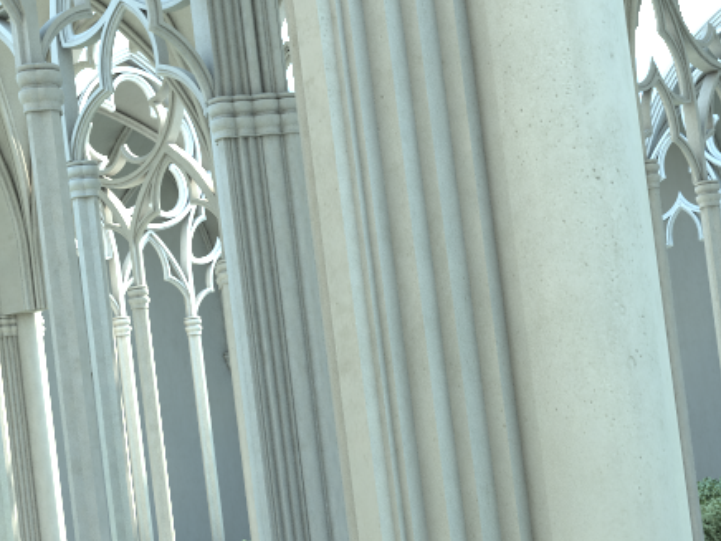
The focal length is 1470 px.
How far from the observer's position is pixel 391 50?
93.2 inches

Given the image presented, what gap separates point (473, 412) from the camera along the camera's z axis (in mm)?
2320

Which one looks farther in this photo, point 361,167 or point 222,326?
point 222,326

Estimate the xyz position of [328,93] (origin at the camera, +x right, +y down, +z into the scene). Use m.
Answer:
(-0.05, -0.28, 2.35)

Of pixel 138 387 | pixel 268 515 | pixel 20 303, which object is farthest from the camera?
pixel 138 387

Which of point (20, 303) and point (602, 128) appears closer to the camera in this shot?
point (602, 128)

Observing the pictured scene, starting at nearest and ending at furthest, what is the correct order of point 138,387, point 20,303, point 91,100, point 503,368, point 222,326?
point 503,368 → point 91,100 → point 20,303 → point 138,387 → point 222,326

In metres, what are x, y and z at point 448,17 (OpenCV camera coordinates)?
(0.14, -0.41, 2.41)

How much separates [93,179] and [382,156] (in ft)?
26.5

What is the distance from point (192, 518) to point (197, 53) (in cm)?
1733

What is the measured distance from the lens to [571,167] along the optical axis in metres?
2.34

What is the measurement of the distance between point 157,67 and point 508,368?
763cm

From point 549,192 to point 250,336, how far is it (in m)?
6.57

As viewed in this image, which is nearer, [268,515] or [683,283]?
[268,515]

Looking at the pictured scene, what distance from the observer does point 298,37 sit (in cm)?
239

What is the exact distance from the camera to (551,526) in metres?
2.29

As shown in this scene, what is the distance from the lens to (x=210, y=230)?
87.6 ft

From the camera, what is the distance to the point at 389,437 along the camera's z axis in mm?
2284

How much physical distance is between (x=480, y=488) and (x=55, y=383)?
72.0 ft

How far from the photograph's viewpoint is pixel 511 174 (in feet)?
7.75

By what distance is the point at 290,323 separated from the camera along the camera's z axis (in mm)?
8859

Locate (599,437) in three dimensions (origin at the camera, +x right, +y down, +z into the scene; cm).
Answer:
(38, 26, 228)

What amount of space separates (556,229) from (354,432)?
453 mm
